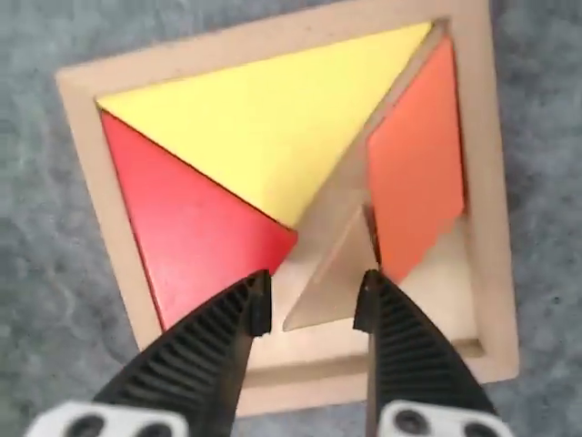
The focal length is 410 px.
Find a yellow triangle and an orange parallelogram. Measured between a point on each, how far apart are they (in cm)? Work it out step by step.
Yellow triangle: at (273, 127), depth ≈ 11.8 cm
Orange parallelogram: at (418, 173), depth ≈ 11.7 cm
Gap across the image ≈ 4.4 cm
Depth gap = 11.8 − 11.7 = 0.1 cm
Total distance = √(gap across the image² + depth gap²) = √(4.4² + 0.1²) = 4.4 cm
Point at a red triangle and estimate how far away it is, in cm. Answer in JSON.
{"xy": [191, 228], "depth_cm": 12.6}
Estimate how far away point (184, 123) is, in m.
0.120
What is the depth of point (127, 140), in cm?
12.1
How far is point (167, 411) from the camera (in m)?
0.076
